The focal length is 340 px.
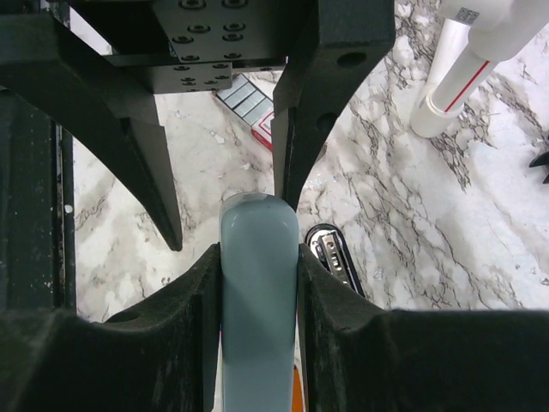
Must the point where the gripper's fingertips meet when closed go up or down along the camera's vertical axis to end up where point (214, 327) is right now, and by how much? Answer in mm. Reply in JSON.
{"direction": "down", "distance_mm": 20}

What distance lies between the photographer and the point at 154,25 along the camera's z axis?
114 millimetres

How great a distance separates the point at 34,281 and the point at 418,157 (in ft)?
1.269

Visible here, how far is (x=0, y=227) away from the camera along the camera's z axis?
0.327 m

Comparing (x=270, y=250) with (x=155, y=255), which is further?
(x=155, y=255)

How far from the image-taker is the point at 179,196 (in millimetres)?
330

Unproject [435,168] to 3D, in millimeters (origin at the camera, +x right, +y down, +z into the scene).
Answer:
(154, -39, 327)

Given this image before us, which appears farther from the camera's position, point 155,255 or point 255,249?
point 155,255

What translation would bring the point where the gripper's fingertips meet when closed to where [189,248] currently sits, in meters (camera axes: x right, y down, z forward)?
(-0.077, 0.018, 0.166)

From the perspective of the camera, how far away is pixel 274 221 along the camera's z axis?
0.117 meters

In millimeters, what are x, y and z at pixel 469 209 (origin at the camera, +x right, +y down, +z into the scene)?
(181, 1, 314)

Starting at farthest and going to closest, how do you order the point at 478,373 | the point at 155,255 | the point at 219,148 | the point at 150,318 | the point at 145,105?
the point at 219,148 > the point at 155,255 > the point at 145,105 > the point at 150,318 > the point at 478,373

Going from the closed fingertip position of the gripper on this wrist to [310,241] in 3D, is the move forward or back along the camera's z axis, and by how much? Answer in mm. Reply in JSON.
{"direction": "forward", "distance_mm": 155}

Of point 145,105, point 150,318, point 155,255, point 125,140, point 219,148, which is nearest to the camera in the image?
point 150,318

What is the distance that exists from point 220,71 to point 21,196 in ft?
1.017

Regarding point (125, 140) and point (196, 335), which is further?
point (125, 140)

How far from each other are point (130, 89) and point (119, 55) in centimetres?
1.3

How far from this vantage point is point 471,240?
306 mm

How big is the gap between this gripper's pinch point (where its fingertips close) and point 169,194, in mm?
54

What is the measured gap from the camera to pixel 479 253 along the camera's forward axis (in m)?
0.303

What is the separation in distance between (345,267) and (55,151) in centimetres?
32.0

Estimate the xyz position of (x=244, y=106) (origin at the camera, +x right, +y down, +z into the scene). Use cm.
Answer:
(-3.3, -10.2, 33.8)

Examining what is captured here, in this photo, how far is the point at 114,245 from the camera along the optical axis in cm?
31.9

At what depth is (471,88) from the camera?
25.3 centimetres

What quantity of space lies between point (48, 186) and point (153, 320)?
34.3cm

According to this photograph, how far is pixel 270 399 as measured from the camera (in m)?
0.126

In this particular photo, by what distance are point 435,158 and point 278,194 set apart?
231 mm
